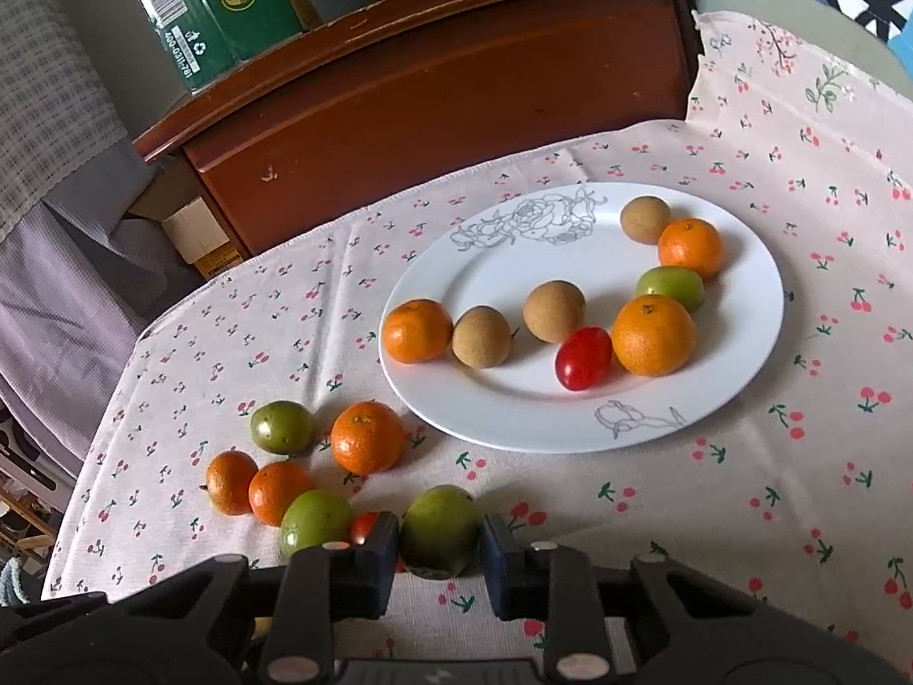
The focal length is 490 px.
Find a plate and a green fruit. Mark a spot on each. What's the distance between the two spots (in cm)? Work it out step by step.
Plate: at (490, 414), depth ≈ 19.7 cm
Green fruit: at (441, 530), depth ≈ 13.7 cm
Gap in the image plane ≈ 3.8 cm
Depth gap = 19.7 − 13.7 = 6.0 cm
Distance = √(gap in the image plane² + depth gap²) = √(3.8² + 6.0²) = 7.1 cm
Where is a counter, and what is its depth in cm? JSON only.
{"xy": [775, 527], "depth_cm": 13.2}
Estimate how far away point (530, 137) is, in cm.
35.6
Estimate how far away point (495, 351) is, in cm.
21.0
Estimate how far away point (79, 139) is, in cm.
43.4
